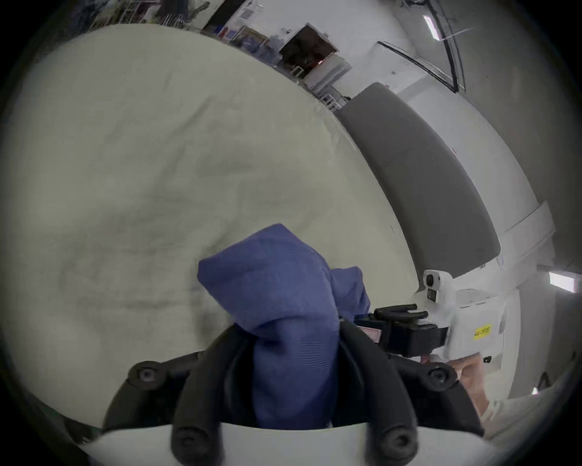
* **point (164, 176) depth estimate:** 0.166 m.
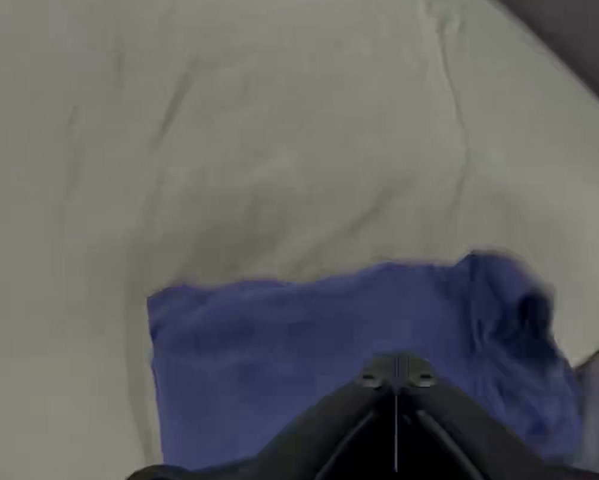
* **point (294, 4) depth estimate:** 0.540 m.
